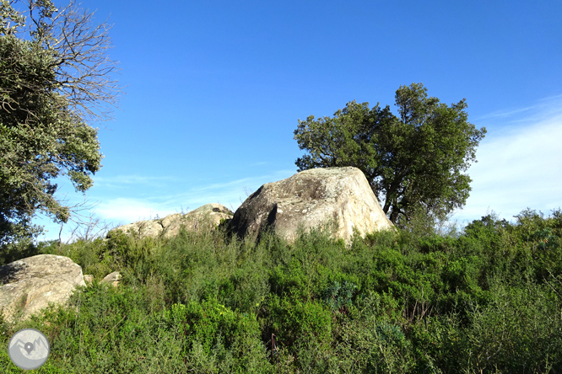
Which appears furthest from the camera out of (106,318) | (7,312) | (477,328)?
(7,312)

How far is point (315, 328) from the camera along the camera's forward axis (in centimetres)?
507

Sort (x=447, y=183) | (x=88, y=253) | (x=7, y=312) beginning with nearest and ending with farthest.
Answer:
(x=7, y=312), (x=88, y=253), (x=447, y=183)

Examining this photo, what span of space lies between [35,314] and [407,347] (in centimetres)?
751

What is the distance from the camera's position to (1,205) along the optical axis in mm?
10719

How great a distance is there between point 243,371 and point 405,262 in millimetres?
4747

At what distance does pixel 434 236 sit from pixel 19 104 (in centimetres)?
1140

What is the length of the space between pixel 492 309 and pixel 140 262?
7.92 m

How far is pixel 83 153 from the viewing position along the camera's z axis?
37.8 feet

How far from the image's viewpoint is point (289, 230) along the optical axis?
10133mm

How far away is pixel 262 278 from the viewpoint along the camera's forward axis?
6.65 meters

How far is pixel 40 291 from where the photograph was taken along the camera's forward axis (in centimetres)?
792

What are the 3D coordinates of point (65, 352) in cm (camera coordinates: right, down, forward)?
(-307, 236, 478)

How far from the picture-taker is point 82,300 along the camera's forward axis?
22.6ft

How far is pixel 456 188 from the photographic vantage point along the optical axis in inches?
822

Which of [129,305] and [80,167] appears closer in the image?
[129,305]

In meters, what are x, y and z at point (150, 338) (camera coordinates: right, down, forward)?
(-1.89, 2.20, 4.87)

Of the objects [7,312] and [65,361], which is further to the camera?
[7,312]

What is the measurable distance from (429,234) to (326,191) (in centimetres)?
345

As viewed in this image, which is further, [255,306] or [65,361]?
[255,306]

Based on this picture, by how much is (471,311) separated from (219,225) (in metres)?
9.66

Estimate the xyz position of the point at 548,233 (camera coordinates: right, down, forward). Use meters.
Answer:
(6.79, 1.19, 8.53)

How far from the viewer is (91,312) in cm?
602
